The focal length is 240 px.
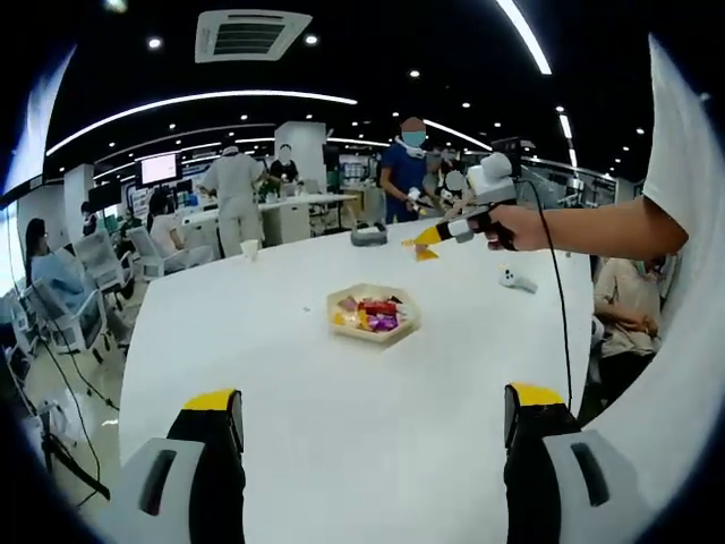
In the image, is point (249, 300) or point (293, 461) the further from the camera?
point (249, 300)

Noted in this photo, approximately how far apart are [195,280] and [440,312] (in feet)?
2.666

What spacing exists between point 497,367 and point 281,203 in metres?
2.944

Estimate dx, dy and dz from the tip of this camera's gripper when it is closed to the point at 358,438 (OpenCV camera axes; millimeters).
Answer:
(-11, 161, 144)

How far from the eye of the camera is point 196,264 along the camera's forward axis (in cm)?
183.5

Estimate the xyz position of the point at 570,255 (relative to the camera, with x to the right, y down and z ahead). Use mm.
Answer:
(1200, -135, 1054)

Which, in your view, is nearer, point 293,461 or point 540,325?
point 293,461

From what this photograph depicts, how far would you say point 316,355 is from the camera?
0.419 metres

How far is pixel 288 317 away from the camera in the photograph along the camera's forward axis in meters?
0.529

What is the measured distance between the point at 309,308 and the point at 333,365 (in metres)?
0.204

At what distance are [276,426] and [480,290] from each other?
0.624 metres

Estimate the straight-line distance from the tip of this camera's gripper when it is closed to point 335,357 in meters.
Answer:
0.313

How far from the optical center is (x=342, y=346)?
0.446 m

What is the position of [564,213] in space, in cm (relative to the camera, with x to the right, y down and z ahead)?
(27.3, -9.0, 24.3)

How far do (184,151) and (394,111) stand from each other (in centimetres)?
549.0

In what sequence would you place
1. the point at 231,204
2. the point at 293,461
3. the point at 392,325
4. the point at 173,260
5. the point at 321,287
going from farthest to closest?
the point at 231,204 → the point at 173,260 → the point at 321,287 → the point at 392,325 → the point at 293,461

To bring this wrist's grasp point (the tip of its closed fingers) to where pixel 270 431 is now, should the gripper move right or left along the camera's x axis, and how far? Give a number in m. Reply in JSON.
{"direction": "left", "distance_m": 0.135}

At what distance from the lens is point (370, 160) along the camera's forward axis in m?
5.456

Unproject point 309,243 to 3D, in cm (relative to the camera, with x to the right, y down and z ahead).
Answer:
(-27.5, -16.3, 108.6)

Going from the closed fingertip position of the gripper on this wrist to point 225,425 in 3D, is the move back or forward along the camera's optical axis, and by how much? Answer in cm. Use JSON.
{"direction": "back", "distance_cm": 5.6}

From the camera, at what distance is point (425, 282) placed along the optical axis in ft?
2.321

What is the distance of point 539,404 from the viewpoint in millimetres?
73

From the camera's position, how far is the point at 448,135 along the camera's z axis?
5080 millimetres

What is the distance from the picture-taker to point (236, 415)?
8.5cm

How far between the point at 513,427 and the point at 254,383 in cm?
38.6

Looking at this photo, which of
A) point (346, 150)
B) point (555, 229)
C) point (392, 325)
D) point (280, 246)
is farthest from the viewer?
point (346, 150)

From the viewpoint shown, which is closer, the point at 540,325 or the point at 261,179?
the point at 540,325
